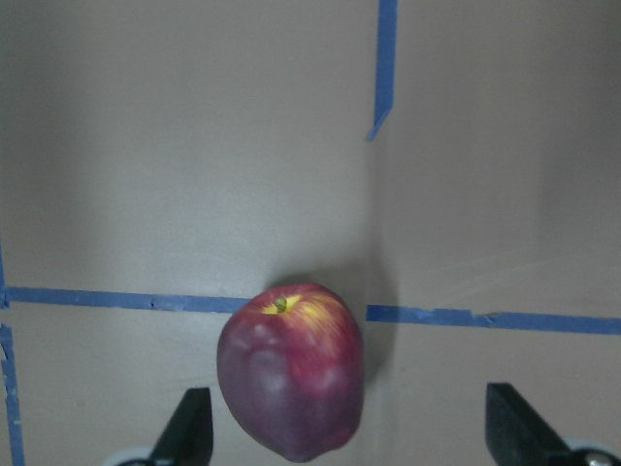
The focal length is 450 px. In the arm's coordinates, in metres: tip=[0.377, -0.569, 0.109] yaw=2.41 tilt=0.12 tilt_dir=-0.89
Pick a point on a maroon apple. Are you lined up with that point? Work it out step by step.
Maroon apple: pixel (289, 349)
Going straight down, the gripper lands at: (351, 341)
Offset right in the image ≈ -0.029 m
Offset up in the image ≈ -0.002 m
Image right, in the arm's axes = (cos(yaw), sin(yaw)) = (cos(2.41), sin(2.41)) = (-0.744, 0.668)
Image up, in the arm's axes = (-sin(yaw), cos(yaw)) = (-0.668, -0.744)
Move = offset right × image right + offset up × image up = -0.029 × (-0.744, 0.668) + (-0.002) × (-0.668, -0.744) = (0.023, -0.018) m
Target = tip + move = (0.377, -0.569) + (0.023, -0.018) = (0.400, -0.587) m
Distance to move = √(0.023² + (-0.018)²) = 0.029 m
Lined up (within 0.02 m)? 0.029 ≥ 0.02, so no
